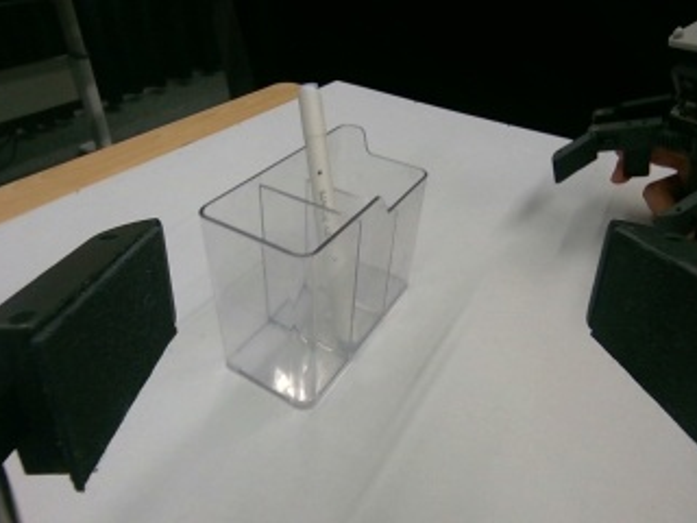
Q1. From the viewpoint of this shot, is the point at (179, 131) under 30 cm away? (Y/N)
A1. N

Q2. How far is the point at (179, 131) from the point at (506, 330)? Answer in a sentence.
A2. The vector from the point at (179, 131) to the point at (506, 330) has a length of 44.4 cm.

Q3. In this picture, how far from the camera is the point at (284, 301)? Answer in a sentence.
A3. Seen from the camera, the point at (284, 301) lies at a depth of 21.0 cm.

